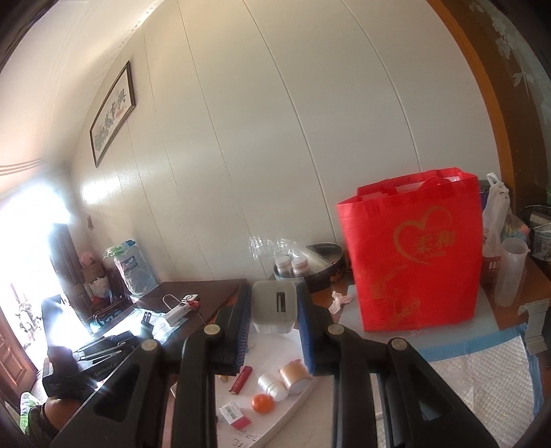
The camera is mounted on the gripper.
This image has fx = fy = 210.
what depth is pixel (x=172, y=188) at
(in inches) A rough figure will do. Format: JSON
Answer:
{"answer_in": 45}
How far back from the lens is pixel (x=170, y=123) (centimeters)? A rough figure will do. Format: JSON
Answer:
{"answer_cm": 99}
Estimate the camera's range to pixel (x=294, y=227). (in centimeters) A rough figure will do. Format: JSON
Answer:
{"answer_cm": 91}
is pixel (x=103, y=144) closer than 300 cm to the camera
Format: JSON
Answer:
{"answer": true}
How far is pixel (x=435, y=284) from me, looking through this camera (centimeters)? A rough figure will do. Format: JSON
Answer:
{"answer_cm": 29}
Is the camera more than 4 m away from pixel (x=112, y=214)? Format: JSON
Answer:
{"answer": false}
